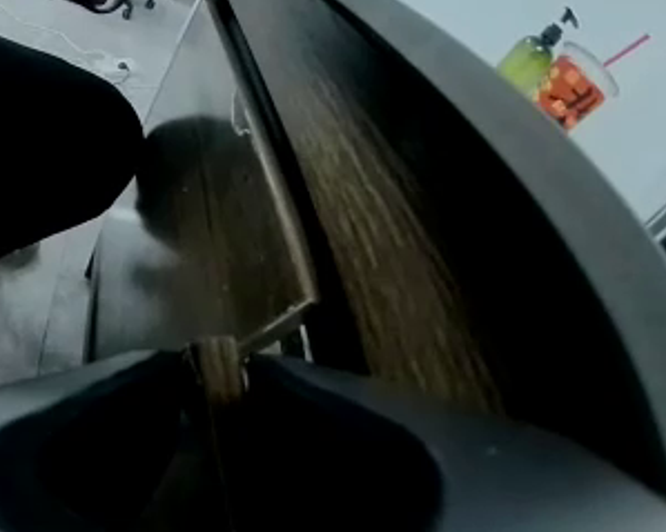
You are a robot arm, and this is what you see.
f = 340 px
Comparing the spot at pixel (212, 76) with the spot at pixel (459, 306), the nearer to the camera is the spot at pixel (459, 306).
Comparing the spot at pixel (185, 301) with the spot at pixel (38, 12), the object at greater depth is the spot at pixel (38, 12).
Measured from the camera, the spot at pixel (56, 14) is 892 mm away.
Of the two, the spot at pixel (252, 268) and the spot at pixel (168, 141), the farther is the spot at pixel (168, 141).
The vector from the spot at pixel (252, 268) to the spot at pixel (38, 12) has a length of 1805 mm.
